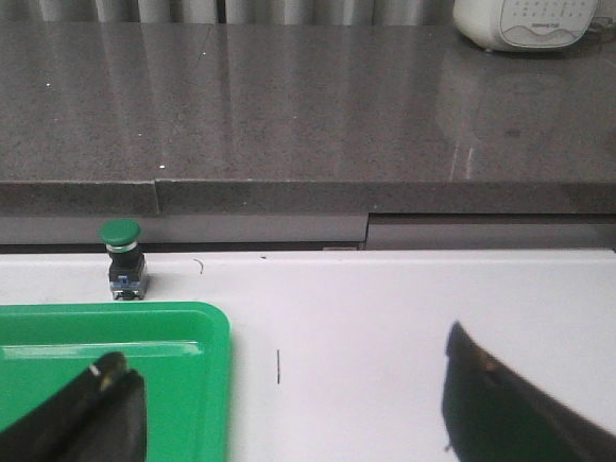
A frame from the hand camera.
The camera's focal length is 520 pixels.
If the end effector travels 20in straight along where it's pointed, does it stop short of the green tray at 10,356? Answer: no
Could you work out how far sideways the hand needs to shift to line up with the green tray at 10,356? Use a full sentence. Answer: To line the gripper up with the green tray at 10,356, it needs to move 9.5in left.
